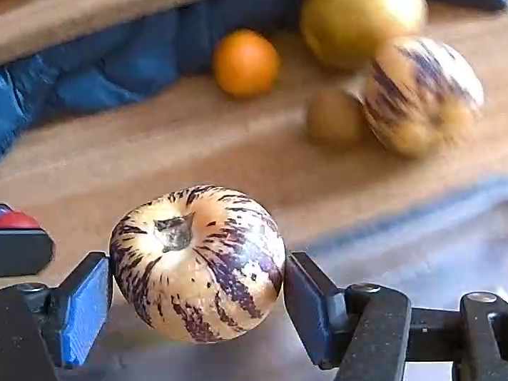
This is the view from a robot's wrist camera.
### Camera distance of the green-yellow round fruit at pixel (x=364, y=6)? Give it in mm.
approximately 249 millimeters

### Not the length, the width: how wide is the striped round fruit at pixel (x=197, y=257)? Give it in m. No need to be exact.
approximately 0.04 meters

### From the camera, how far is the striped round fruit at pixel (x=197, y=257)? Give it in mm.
approximately 131 millimeters

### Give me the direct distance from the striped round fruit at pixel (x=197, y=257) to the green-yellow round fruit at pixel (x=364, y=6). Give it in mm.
approximately 172 millimeters

